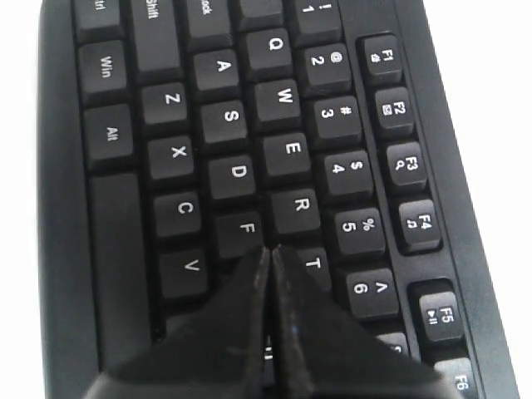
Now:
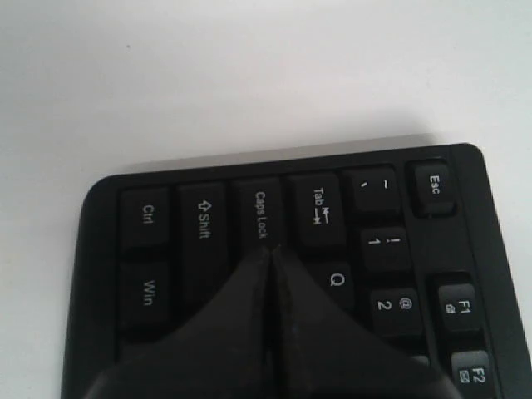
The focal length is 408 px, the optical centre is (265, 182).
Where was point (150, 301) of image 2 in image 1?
[107, 73]
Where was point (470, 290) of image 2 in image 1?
[393, 42]
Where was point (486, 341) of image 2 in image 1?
[408, 83]
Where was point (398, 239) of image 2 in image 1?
[330, 6]
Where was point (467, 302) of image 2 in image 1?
[391, 52]
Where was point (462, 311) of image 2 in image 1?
[386, 59]
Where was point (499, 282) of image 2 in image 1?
[421, 37]
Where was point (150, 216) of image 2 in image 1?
[101, 3]
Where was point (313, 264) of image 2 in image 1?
[254, 32]
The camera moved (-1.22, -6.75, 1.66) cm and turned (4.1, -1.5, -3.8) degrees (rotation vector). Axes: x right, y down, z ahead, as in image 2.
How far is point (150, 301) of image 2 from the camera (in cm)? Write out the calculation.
Match in image 1: (107, 73)
Lens distortion: small
Without the rotation = (107, 73) rotated by (-4.1, 1.5, 3.8) degrees = (128, 95)
Parallax in y = 95 - 301 = -206 px
Pixels from centre = 95 - 182 = -87 px
Depth = (focal length * move down - pixels from centre * move ahead) / parallax = (408 * (-6.75) - (-87) * 1.66) / (-206) = (-2754 - (-144.42)) / (-206) = -2609.58 / (-206) = 12.7 cm
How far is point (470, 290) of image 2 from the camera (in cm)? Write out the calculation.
Match in image 1: (393, 42)
Lens distortion: small
Without the rotation = (393, 42) rotated by (-4.1, 1.5, 3.8) degrees = (410, 82)
Parallax in y = 82 - 290 = -208 px
Pixels from centre = 82 - 182 = -100 px
Depth = (focal length * move down - pixels from centre * move ahead) / parallax = (408 * (-6.75) - (-100) * 1.66) / (-208) = (-2754 - (-166)) / (-208) = -2588 / (-208) = 12.4 cm
